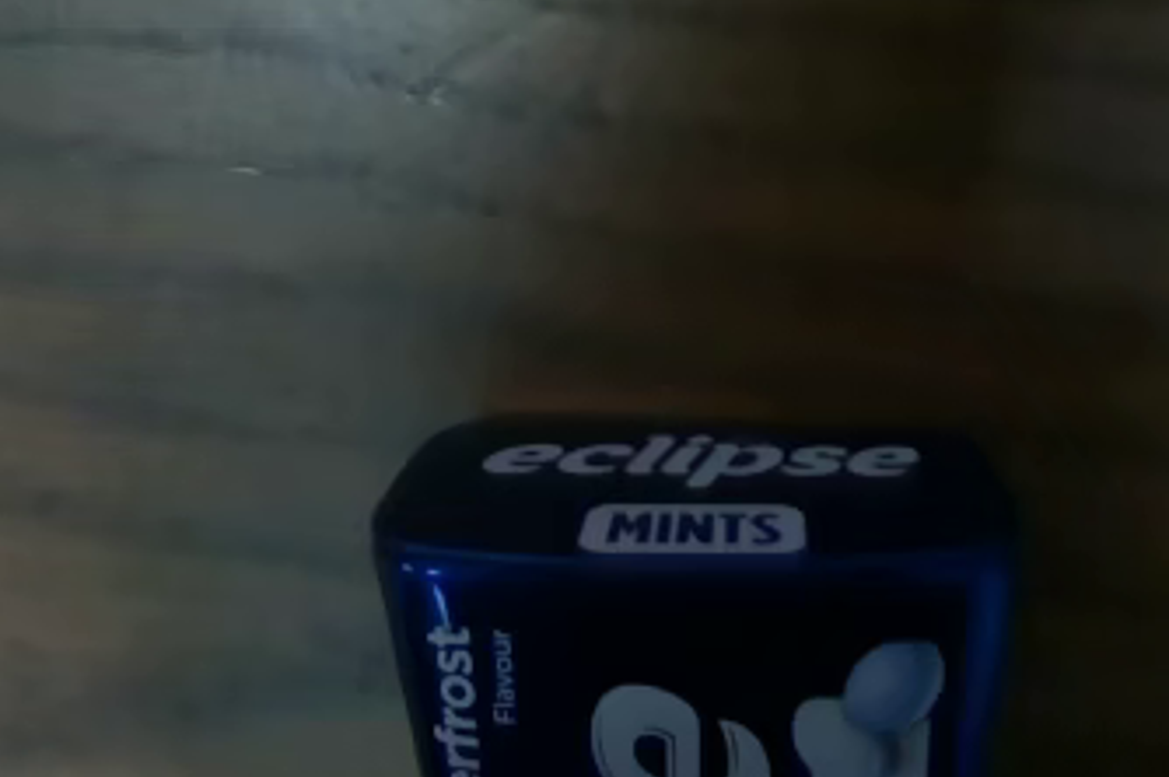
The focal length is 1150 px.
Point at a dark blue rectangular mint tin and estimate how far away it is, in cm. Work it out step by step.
Position in the image: (698, 596)
Edges: (421, 752), (985, 752)
Apparent size = 985 - 421 = 564 px
True size ≈ 3.3 cm
Depth = focal length · true size / apparent size = 1150 · 3.3 / 564 = 6.7 cm
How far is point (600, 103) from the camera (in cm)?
7.8
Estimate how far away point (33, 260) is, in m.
0.08
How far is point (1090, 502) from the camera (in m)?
0.09
